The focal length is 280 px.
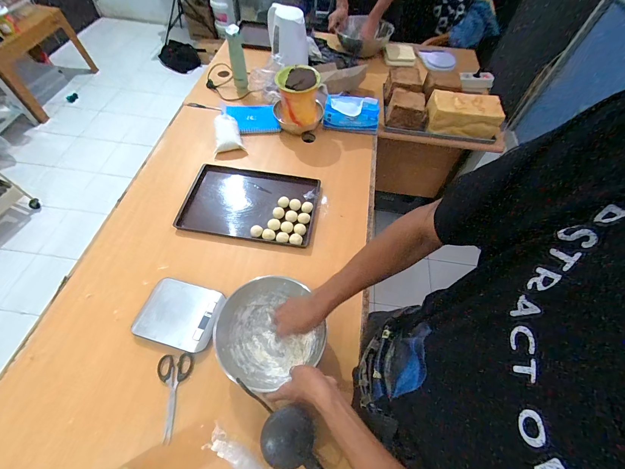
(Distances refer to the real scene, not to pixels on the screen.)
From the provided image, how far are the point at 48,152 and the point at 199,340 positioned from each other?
2221mm

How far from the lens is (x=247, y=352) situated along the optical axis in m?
0.606

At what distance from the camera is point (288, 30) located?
1018 mm

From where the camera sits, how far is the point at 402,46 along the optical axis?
1.312 m

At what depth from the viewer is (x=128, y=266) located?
72.1cm

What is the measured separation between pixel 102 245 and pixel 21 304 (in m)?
1.065

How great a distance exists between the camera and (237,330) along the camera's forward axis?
0.618 meters

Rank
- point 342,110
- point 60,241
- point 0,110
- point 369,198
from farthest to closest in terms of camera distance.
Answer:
point 0,110
point 60,241
point 342,110
point 369,198

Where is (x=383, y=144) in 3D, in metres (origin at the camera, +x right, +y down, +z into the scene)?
(0.260, -0.330, 1.038)

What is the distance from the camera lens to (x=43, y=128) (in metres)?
1.913

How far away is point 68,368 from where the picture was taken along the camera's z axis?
0.591 m

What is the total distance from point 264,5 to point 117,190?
1836mm

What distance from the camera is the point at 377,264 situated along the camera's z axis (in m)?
0.465

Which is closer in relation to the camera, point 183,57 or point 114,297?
point 114,297

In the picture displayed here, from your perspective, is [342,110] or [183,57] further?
[183,57]

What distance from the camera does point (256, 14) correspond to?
2341 millimetres

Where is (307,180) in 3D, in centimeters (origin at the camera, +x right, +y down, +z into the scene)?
(-1.4, -16.4, 86.3)

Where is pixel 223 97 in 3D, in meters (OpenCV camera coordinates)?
(-0.342, -0.527, 1.093)

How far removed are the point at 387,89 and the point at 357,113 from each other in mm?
247

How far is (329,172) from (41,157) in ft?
7.108

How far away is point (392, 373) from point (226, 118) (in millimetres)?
850

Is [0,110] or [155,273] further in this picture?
[0,110]

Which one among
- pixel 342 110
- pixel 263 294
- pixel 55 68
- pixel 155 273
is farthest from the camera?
pixel 55 68
